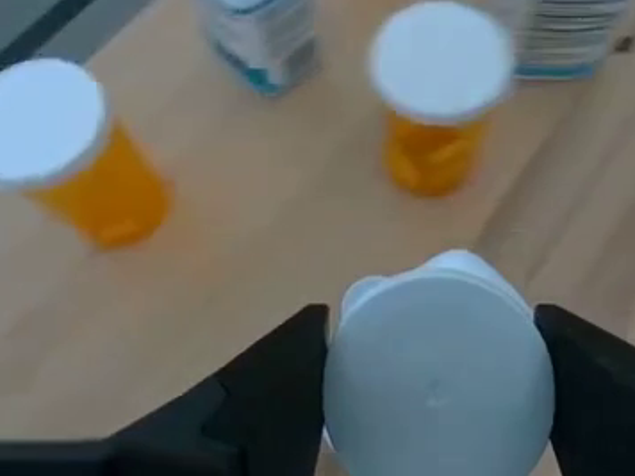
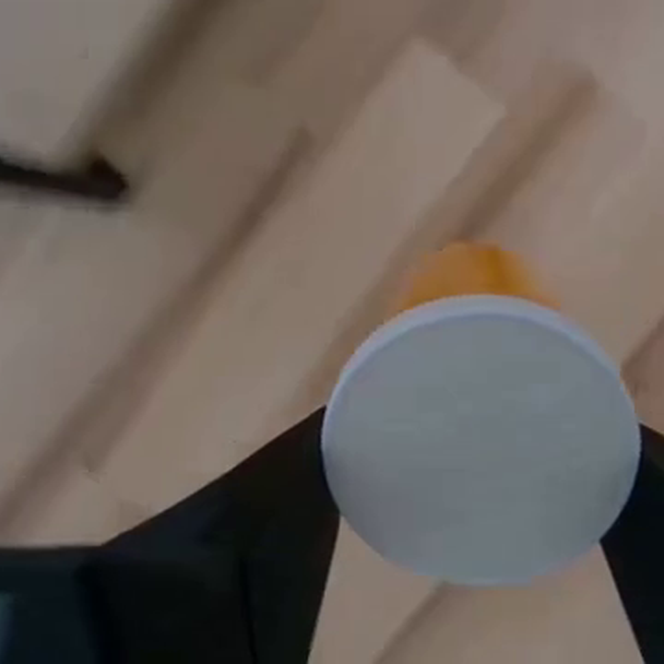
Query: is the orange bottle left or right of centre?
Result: right
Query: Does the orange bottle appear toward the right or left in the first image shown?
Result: left
